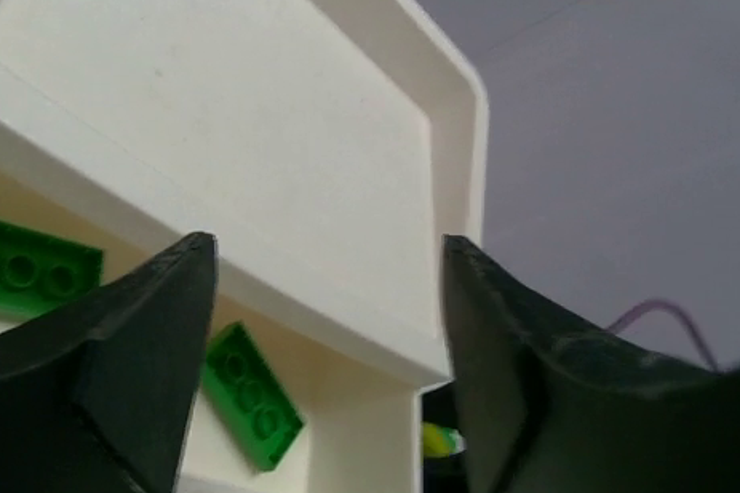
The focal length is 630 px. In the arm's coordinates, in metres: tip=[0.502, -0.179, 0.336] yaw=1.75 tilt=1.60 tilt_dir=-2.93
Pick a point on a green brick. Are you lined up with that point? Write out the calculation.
Green brick: pixel (251, 402)
Spot straight below the gripper: (137, 340)
Gap right in the picture: about 0.103 m
Gap up in the picture: about 0.030 m, ignoring height (the point only appears below the landing spot because of the viewpoint)
Picture right, in the arm's axes = (cos(yaw), sin(yaw)) = (cos(1.75), sin(1.75)) = (-0.178, 0.984)
Picture up, in the arm's axes = (-sin(yaw), cos(yaw)) = (-0.984, -0.178)
Move = gap right * picture right + gap up * picture up = 0.103 * (-0.178, 0.984) + 0.030 * (-0.984, -0.178) = (-0.048, 0.096) m
Goal = tip + move = (0.502, -0.179) + (-0.048, 0.096) = (0.454, -0.083) m
Distance to move = sqrt((-0.048)^2 + 0.096^2) = 0.107 m
Lined up (within 0.02 m)? 0.107 >= 0.02, so no
